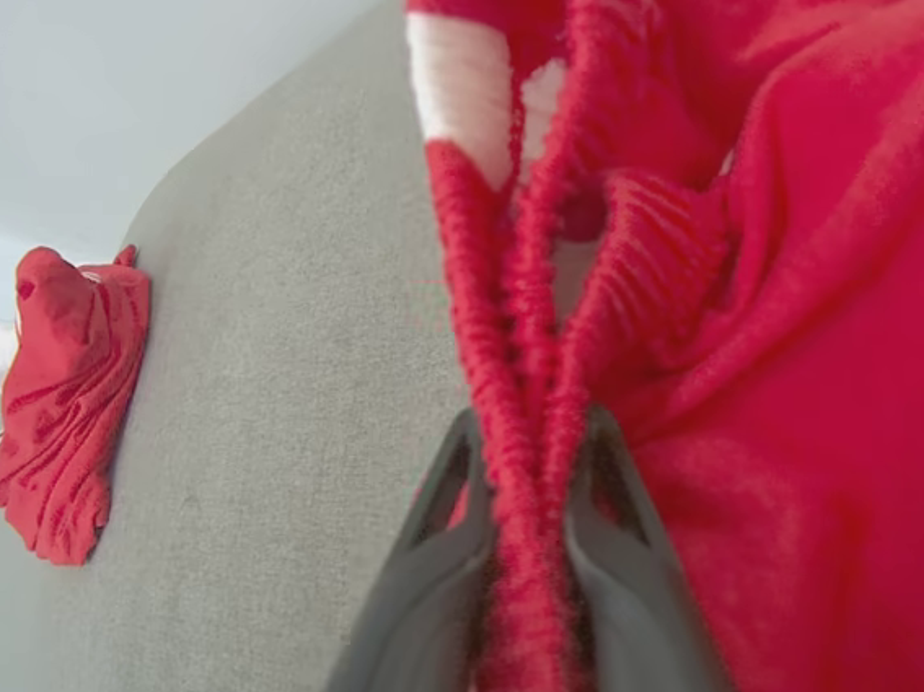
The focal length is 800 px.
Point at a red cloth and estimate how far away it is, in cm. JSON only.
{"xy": [83, 306], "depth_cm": 46.4}
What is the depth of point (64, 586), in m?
0.509
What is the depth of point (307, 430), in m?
0.319
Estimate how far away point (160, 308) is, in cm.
49.6
